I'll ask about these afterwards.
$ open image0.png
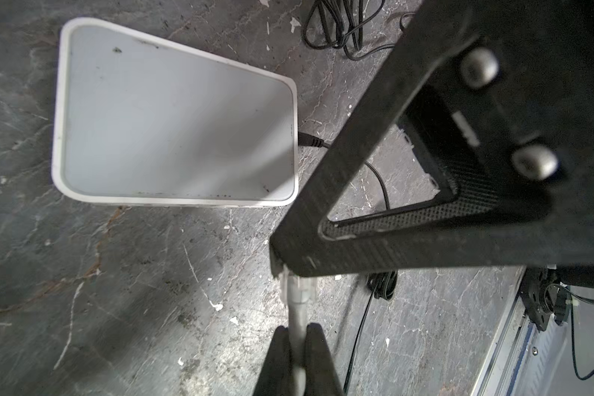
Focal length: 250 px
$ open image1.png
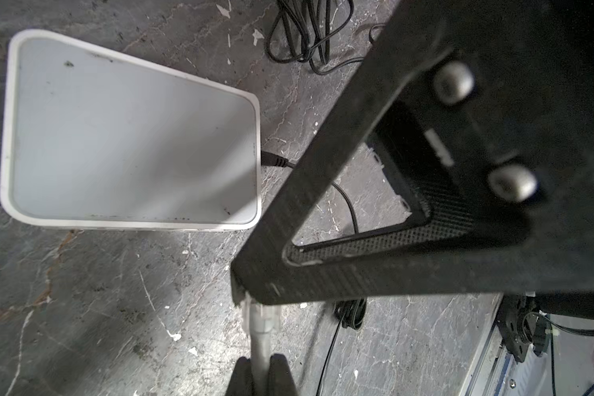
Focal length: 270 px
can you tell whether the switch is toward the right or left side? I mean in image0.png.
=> Left.
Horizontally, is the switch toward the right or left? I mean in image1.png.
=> Left.
